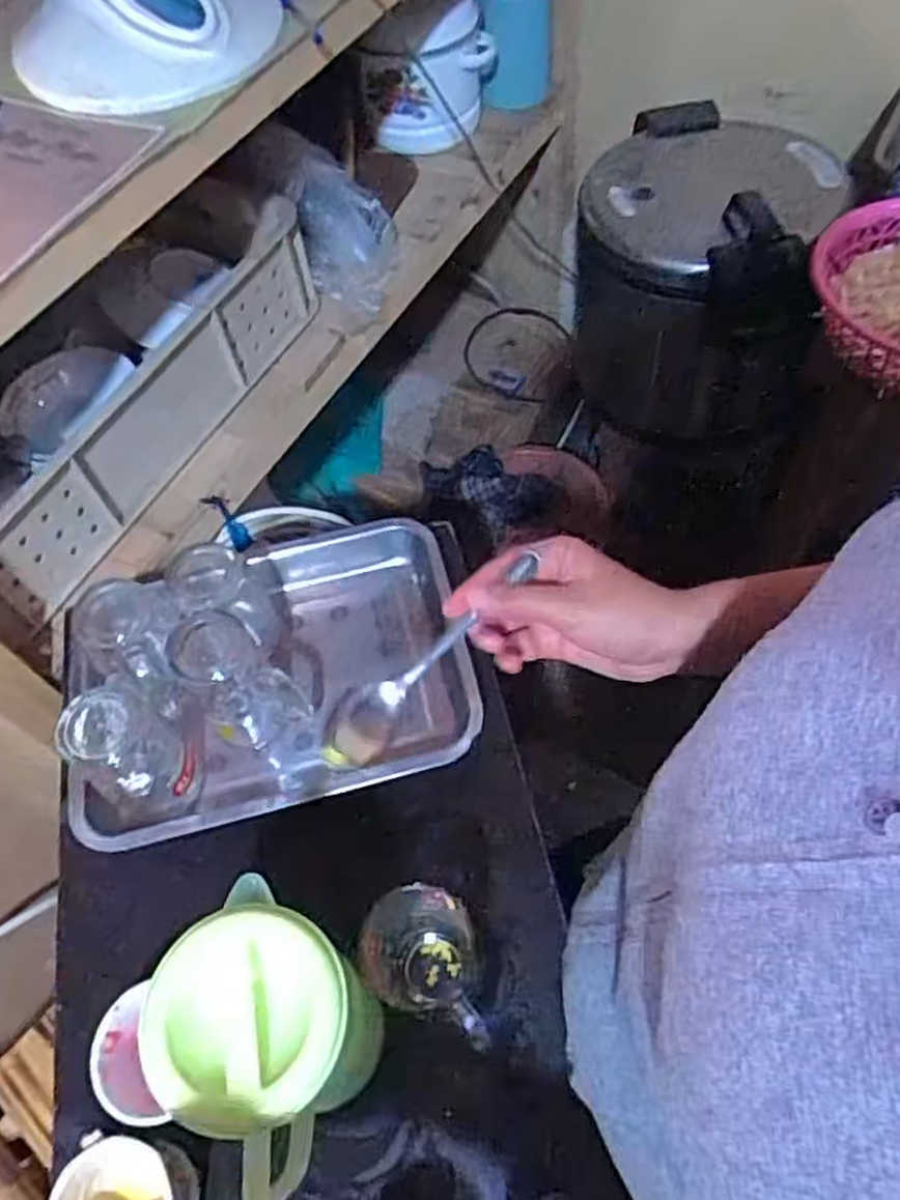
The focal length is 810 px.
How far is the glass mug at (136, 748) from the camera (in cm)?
64.7
